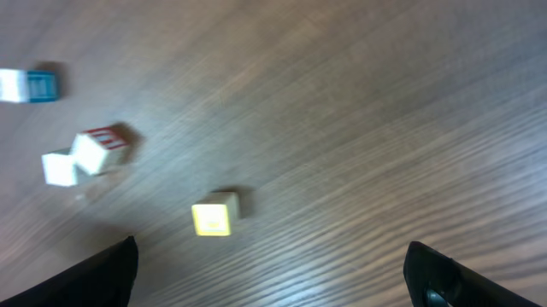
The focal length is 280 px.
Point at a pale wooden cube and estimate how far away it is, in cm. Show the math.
Position in the image: (99, 147)
Edges: (78, 133), (115, 165)
Span in the image = √((115 − 78)² + (165 − 133)²) = 49 px
True span ≈ 4.3 cm
Distance from the camera = focal length × true span / span in the image = 280 × 4.3 / 49 = 24.6 cm
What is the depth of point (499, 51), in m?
0.189
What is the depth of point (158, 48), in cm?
24.4
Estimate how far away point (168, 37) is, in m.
0.240
